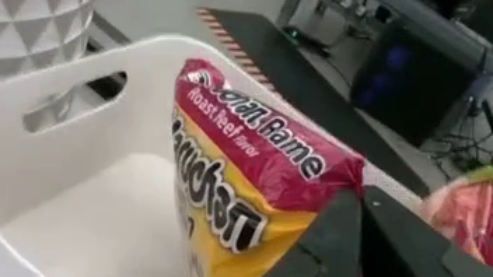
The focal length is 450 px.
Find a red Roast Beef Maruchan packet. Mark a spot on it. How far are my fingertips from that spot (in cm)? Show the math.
Where the fingertips would meet: pixel (354, 204), depth ≈ 10.9 cm
Red Roast Beef Maruchan packet: pixel (262, 171), depth ≈ 12.1 cm
Forward = object depth − fingertip depth = 12.1 − 10.9 = 1.2 cm
Right of the fingertips ≈ -2.3 cm
Down from the fingertips ≈ -0.7 cm
Distance = √(forward² + right² + down²) = √(1.2² + (-2.3)² + (-0.7)²) = 2.7 cm
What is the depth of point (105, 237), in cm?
21.7
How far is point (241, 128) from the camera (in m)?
0.138
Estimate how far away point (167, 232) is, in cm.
23.5
